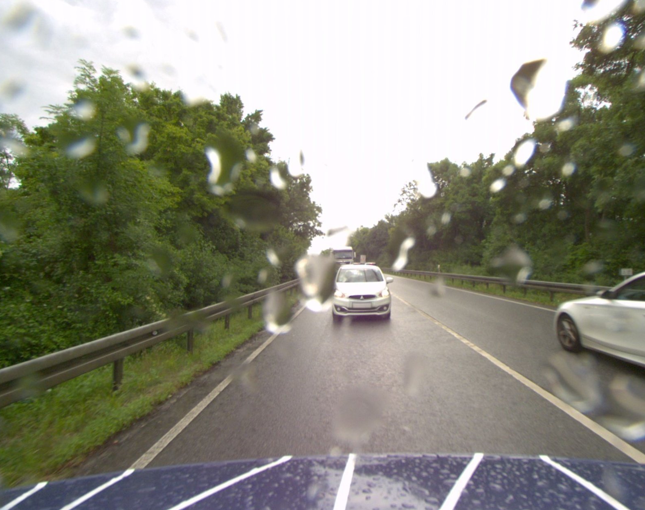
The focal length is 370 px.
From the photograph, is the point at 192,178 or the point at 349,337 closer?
the point at 349,337

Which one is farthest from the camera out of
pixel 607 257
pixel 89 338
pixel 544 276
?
pixel 544 276

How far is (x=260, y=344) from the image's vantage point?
805cm

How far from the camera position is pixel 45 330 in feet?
19.8

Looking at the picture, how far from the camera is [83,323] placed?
662cm

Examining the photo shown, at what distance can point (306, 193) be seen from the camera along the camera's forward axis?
36544 millimetres

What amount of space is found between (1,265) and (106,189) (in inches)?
88.9

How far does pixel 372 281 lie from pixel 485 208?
864 inches

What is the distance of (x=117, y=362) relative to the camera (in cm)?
450

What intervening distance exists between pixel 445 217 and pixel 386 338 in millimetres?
27214

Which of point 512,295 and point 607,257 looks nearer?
point 607,257

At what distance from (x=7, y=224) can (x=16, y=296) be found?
338 centimetres

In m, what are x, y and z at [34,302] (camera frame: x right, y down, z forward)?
(-4.72, 0.80, 6.59)

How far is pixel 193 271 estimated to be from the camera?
10.7 m

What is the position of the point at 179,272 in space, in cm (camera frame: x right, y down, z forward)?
(-392, 50, 1078)

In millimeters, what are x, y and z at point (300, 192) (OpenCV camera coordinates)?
(-2082, -6540, 40066)

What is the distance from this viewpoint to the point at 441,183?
130 feet

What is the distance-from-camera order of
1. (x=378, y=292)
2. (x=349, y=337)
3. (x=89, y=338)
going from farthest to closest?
(x=378, y=292) → (x=349, y=337) → (x=89, y=338)

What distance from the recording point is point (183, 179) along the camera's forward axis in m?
12.6

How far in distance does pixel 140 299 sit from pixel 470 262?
30.4 meters

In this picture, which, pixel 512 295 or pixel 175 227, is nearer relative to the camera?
pixel 175 227

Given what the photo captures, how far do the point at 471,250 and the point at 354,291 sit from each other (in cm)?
2347

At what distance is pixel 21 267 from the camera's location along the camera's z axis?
664 centimetres
